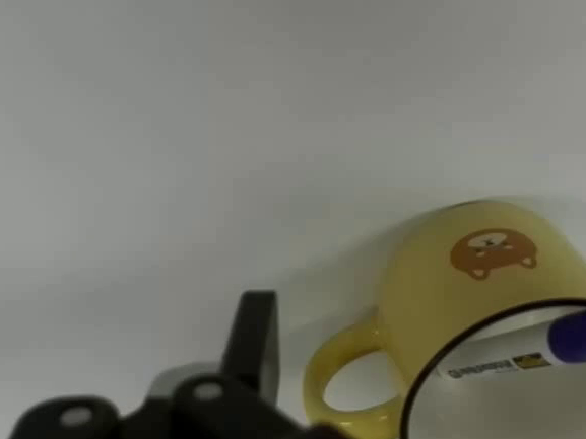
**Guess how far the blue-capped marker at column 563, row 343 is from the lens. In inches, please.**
8.9

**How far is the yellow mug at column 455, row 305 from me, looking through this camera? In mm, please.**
240

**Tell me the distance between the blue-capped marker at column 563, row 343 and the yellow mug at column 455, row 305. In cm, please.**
3.5

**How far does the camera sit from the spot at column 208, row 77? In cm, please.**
27.1

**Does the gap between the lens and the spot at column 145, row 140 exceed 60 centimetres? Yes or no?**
No

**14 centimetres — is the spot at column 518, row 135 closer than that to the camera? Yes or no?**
No

